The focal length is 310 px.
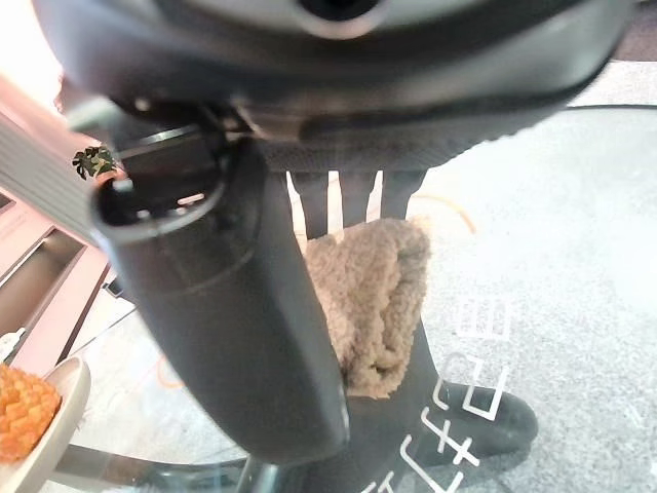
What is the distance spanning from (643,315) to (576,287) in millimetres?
84

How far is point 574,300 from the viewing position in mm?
470

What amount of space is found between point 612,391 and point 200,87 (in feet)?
1.812

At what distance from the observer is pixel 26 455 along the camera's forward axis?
300 mm

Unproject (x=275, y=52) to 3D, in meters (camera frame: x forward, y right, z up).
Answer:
(0.043, -0.007, 0.029)

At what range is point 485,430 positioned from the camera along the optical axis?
0.116m

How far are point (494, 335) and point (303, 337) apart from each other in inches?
3.82

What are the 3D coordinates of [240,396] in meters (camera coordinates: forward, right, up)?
(0.075, -0.021, -0.034)

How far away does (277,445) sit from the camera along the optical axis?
0.287 feet

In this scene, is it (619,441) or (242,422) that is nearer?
(242,422)

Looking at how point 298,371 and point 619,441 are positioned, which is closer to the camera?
point 298,371

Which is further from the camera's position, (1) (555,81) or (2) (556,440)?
(2) (556,440)

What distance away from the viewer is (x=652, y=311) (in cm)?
40.8

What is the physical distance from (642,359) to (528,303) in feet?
0.487

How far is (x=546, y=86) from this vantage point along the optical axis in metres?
0.047

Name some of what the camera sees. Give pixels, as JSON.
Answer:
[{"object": "cloth", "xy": [374, 299]}]

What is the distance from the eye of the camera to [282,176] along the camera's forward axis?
0.072m

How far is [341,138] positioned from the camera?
0.060 metres
